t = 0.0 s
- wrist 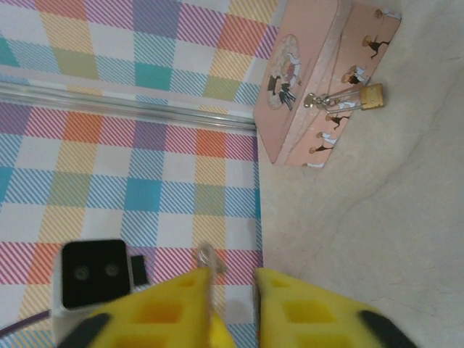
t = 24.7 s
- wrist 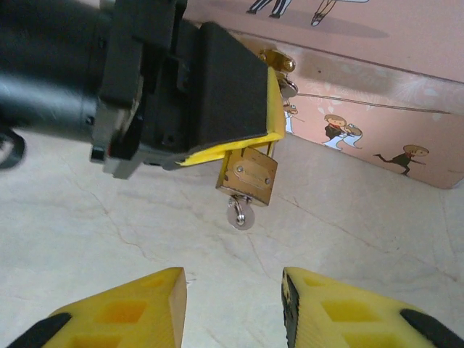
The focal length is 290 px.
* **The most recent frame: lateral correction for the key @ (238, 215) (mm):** right 4
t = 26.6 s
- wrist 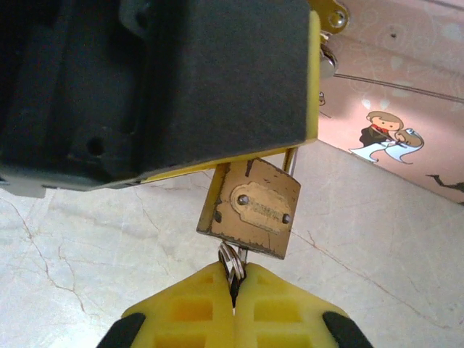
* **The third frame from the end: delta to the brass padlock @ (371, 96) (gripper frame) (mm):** right 174, up 5 and forward 292
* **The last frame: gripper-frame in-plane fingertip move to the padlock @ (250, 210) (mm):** right 5 and up 26
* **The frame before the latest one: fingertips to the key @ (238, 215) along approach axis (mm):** 57
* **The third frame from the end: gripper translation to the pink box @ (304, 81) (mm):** right 99, up 18 and forward 330
